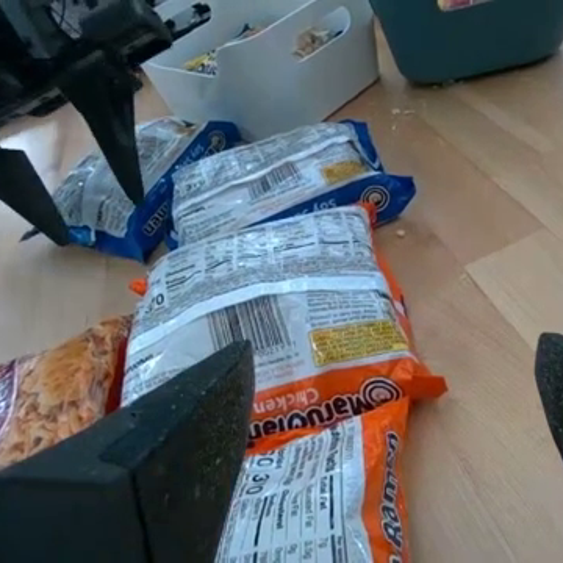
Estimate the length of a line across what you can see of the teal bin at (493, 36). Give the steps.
Actual size: about 12.5 cm
Opposite edges: (388, 41), (562, 41)
Size in the image = 562 - 388 = 174 px
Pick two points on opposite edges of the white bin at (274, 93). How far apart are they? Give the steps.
Actual size: about 18.6 cm
Opposite edges: (144, 69), (377, 69)
Size in the image = 377 - 144 = 233 px
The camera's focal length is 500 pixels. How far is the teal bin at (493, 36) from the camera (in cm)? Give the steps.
Depth = focal length * actual size / size in the image = 500 * 12.5 / 174 = 35.9 cm
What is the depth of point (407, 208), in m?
0.297
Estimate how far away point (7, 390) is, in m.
0.206
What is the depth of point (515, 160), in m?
0.300
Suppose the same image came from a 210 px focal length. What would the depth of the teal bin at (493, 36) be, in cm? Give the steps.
Depth = focal length * actual size / size in the image = 210 * 12.5 / 174 = 15.1 cm
